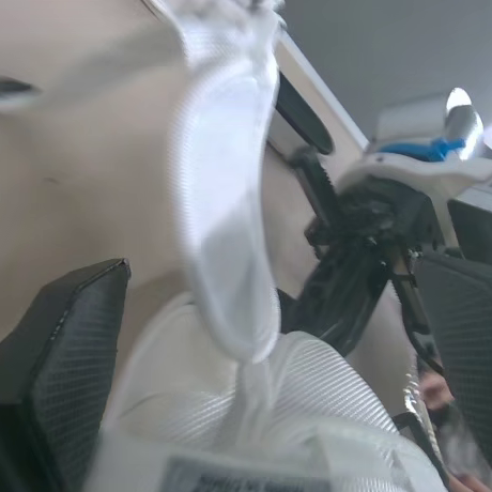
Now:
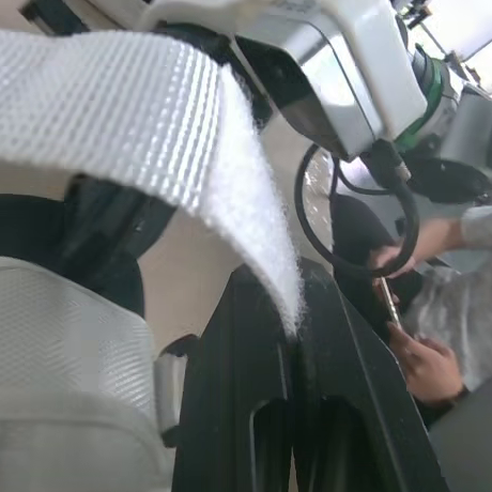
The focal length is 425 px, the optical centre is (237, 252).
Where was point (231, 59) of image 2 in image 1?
[430, 206]
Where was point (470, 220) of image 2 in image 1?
out of view
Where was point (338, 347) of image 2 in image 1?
on the gripper
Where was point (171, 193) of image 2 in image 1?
moved
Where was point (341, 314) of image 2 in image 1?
on the gripper
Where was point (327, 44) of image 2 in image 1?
out of view
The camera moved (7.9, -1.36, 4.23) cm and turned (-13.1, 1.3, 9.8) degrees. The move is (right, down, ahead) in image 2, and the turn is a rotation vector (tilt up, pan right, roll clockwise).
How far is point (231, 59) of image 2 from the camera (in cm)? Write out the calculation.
Same point in image 1: (430, 206)
Lens distortion: small
With the camera's turn undone = (430, 206) rotated by (13.1, -1.3, -9.8) degrees = (410, 71)
Parallax in x = 410 − 231 = 179 px
Pixels from centre = 410 − 237 = 173 px
Depth = (focal length × move right − pixels from centre × move ahead) / parallax = (425 × 7.9 − 173 × 4.23) / 179 = (3357.5 − 731.79) / 179 = 2625.71 / 179 = 14.7 cm
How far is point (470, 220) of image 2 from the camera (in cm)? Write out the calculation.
Same point in image 1: out of view, so can't triangulate
Depth by eye ≈ 83.0 cm
